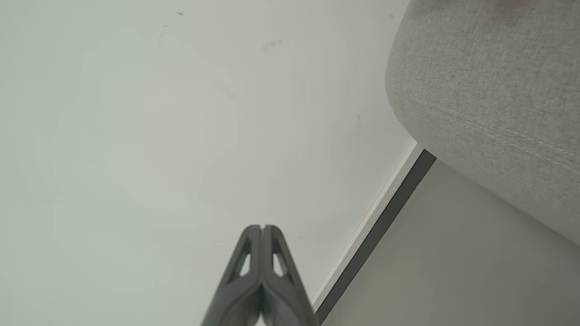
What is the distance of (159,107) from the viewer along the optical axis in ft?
1.959

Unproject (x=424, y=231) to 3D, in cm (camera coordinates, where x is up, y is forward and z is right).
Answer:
(-14.9, 69.2, 28.9)

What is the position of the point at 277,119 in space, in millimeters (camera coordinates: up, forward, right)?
(84, 646, -26)

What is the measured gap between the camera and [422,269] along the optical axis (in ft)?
2.128

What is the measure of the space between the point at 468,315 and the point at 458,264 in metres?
0.095

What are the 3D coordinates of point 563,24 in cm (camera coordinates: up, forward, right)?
(7.9, 19.7, 15.6)

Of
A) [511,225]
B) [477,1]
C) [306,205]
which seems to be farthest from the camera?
[306,205]

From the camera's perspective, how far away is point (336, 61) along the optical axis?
629 mm

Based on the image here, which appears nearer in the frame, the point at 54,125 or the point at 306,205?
the point at 54,125

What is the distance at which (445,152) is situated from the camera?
339 millimetres

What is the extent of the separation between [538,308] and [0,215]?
0.983 meters

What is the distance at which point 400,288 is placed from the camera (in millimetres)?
679

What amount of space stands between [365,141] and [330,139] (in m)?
0.075

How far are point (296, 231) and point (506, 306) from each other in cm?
42.1

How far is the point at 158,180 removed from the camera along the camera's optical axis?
64.2cm

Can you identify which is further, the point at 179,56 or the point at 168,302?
the point at 168,302

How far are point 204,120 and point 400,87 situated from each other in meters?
0.376

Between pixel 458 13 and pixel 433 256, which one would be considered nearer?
pixel 458 13

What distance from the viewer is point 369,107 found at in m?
0.672

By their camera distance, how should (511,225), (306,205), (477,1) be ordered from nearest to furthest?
(477,1)
(511,225)
(306,205)

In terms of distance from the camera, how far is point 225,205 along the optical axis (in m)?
0.689

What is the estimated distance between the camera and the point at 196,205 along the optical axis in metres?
0.677

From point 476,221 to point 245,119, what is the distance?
471 millimetres
